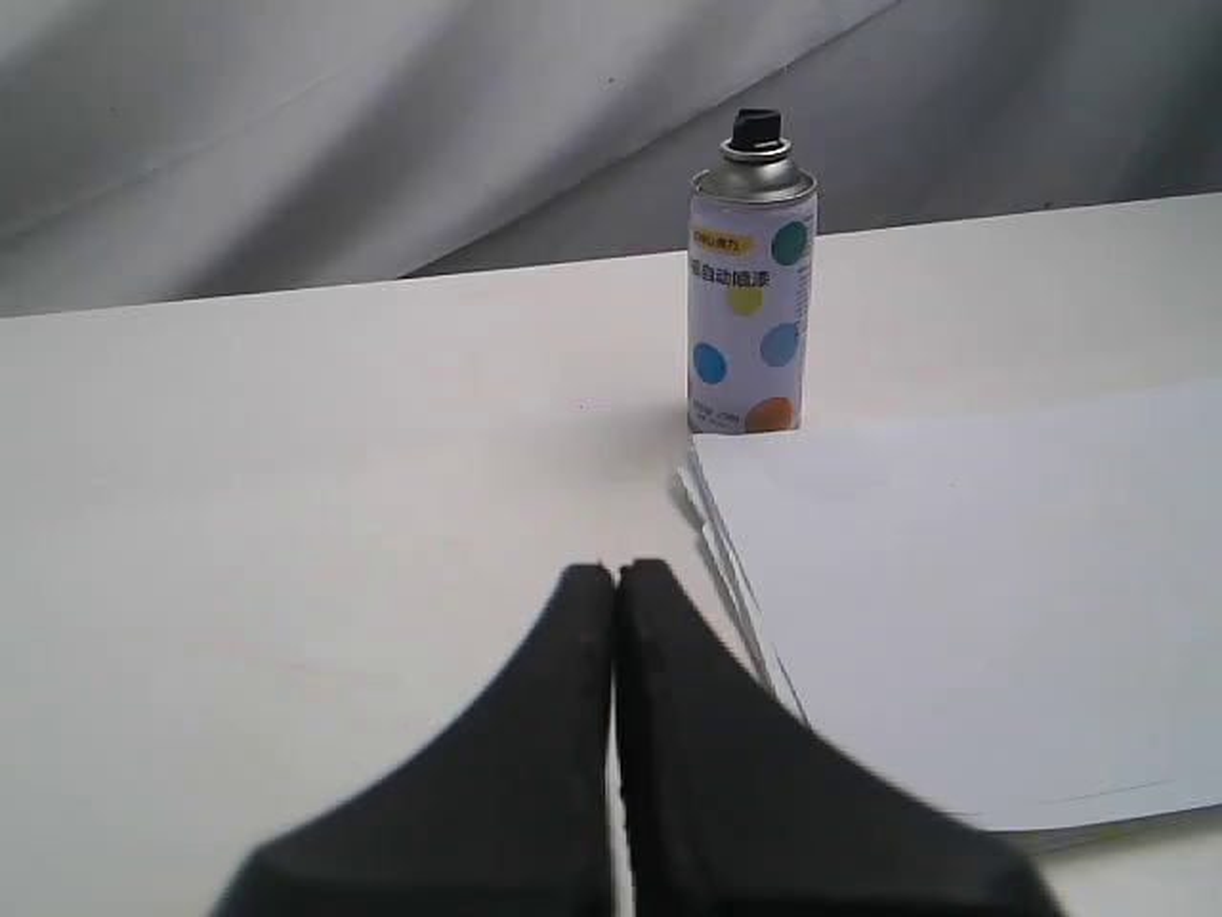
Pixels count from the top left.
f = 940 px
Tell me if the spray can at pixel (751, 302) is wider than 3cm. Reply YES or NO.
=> YES.
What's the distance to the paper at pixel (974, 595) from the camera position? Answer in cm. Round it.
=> The camera is 37cm from the paper at pixel (974, 595).
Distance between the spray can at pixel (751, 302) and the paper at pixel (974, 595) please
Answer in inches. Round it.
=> approx 6in
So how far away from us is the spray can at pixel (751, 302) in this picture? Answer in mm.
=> 435mm.
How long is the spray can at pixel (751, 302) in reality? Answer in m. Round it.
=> 0.15m, roughly.
